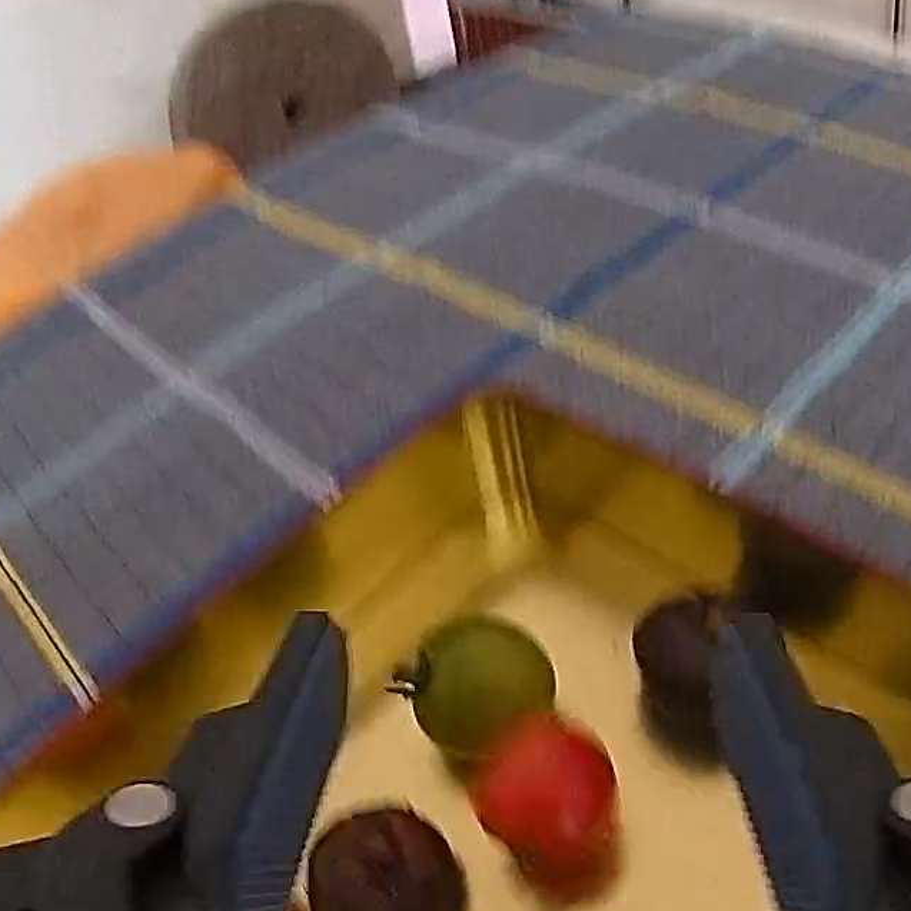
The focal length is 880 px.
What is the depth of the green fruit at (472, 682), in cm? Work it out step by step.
True size ≈ 3.5 cm
Opposite edges: (417, 721), (534, 640)
Size in the image = √((534 − 417)² + (721 − 640)²) = 142 px
Distance from the camera = focal length × true size ÷ size in the image = 880 × 3.5 ÷ 142 = 21.7 cm
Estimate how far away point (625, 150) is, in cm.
44.6
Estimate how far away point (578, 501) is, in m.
0.261
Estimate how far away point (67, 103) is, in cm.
135.4
